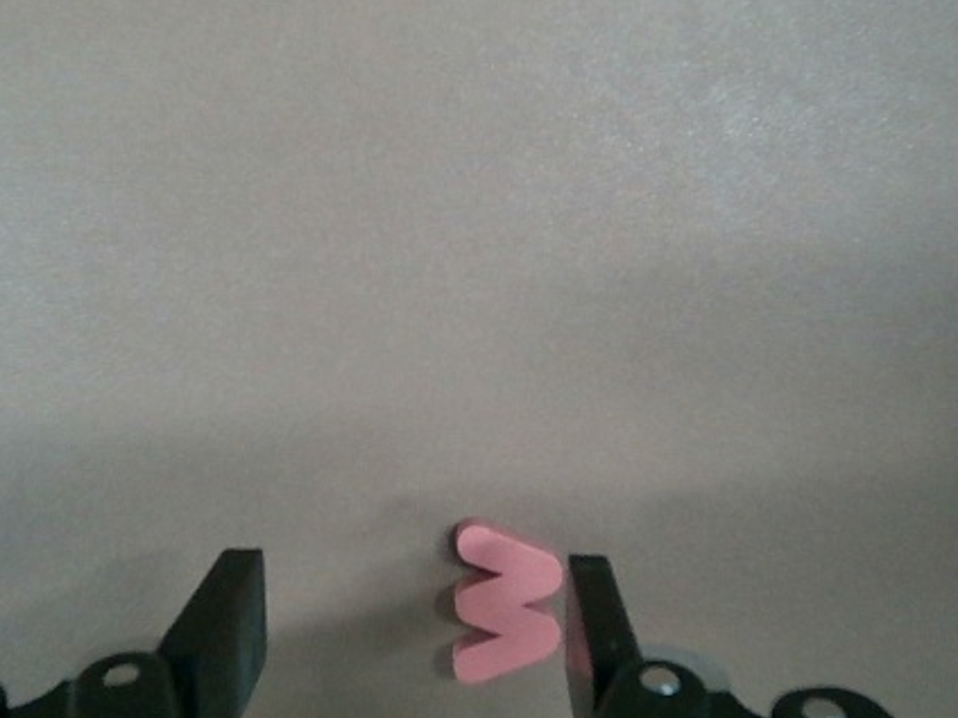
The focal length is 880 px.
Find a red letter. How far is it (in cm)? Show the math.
Location: (506, 603)
Opposite edges: (504, 672), (509, 532)
Apparent size = √((509 − 504)² + (672 − 532)²) = 140 px
Real size ≈ 3.2 cm
Depth = focal length × real size / apparent size = 880 × 3.2 / 140 = 20.1 cm
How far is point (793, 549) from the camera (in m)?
0.210
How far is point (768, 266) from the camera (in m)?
0.210
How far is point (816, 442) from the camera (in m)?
0.211
